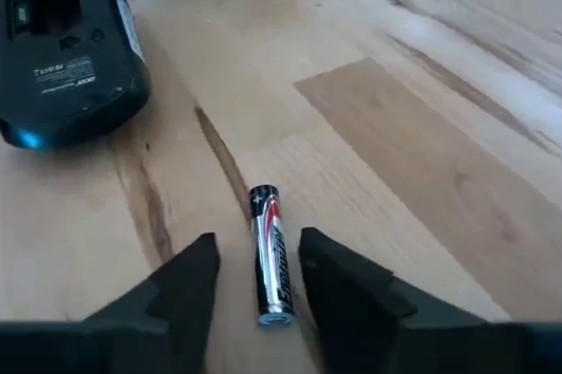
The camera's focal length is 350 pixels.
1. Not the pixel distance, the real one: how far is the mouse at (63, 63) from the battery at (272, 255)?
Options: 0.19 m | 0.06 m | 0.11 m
0.11 m
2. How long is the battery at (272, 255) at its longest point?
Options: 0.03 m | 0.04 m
0.04 m
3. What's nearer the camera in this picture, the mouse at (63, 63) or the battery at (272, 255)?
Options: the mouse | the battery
the battery
